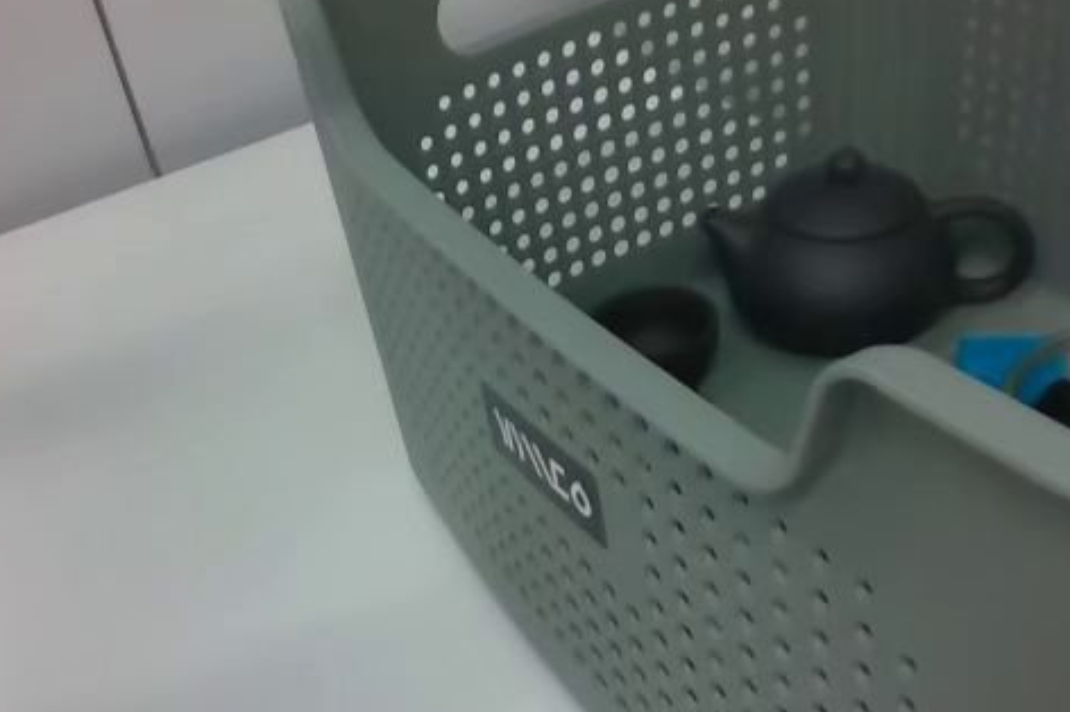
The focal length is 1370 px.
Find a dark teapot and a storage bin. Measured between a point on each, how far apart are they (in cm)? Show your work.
Dark teapot: pixel (842, 266), depth ≈ 48.4 cm
Storage bin: pixel (853, 599), depth ≈ 23.4 cm
Difference across the image ≈ 11.5 cm
Depth difference = 48.4 - 23.4 = 25.0 cm
Distance = sqrt(difference across the image^2 + depth difference^2) = sqrt(11.5^2 + 25.0^2) = 27.5 cm
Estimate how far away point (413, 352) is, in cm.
40.2
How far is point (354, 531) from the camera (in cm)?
48.6
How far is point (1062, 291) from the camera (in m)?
0.510
